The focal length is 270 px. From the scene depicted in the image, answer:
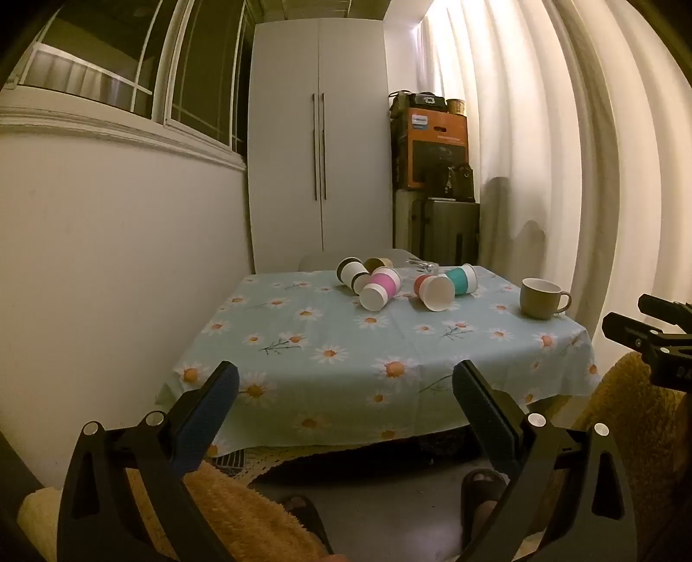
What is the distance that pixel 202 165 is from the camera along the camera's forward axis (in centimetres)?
99.3

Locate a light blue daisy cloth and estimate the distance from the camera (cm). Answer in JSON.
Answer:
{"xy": [346, 346], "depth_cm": 42.1}

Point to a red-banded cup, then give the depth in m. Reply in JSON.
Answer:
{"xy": [435, 291], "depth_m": 0.524}

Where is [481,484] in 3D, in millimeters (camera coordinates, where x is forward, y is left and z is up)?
(434, -306, -449)

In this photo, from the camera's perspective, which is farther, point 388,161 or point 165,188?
point 388,161

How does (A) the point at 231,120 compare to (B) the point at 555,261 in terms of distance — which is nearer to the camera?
(B) the point at 555,261

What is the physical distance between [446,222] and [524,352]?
1104 mm

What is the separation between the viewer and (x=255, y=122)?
1.512 m

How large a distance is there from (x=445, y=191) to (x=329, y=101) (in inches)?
40.39

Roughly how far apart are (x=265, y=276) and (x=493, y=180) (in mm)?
1219

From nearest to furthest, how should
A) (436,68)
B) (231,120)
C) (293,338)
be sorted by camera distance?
(293,338)
(231,120)
(436,68)

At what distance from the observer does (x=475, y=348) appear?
39.2cm

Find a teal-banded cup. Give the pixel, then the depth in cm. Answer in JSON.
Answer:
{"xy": [462, 279], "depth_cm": 58.0}

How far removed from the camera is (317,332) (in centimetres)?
46.4

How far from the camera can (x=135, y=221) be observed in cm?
57.3

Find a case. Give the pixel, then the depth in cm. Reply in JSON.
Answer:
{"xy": [437, 173], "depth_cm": 136.4}

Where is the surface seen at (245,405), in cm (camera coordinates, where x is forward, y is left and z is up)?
(34.7, 15.1, -17.1)

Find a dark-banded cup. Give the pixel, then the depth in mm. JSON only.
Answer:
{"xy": [351, 270], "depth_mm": 638}

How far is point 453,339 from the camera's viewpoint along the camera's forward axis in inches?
16.65

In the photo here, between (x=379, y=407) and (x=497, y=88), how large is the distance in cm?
159.1

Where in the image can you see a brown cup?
[377,263]

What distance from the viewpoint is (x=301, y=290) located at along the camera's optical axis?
26.49 inches

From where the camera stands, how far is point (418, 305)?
1.856 feet
